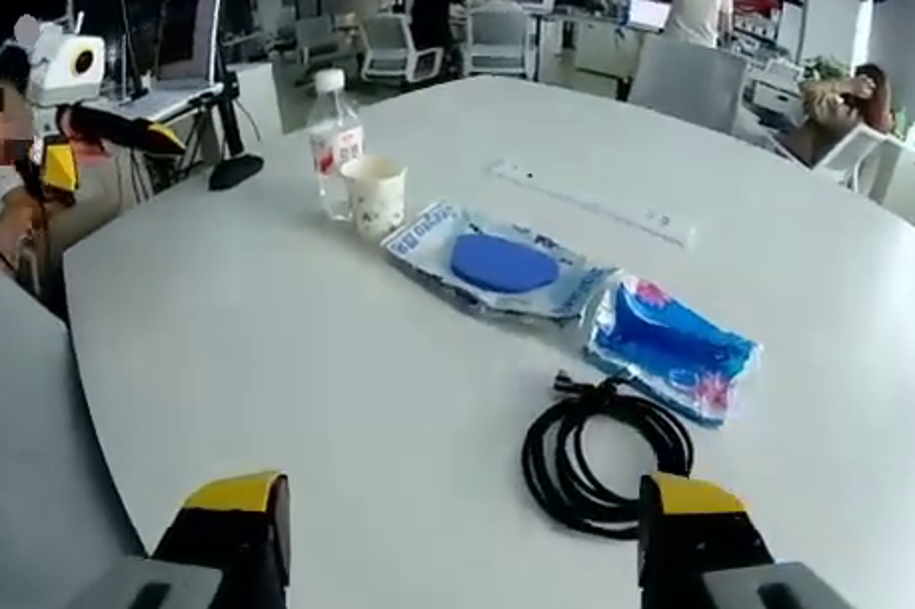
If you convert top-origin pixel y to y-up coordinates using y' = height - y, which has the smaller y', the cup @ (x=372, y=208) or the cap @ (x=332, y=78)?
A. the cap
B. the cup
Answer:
B.
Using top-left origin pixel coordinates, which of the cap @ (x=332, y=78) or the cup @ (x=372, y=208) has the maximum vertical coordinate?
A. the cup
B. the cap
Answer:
A.
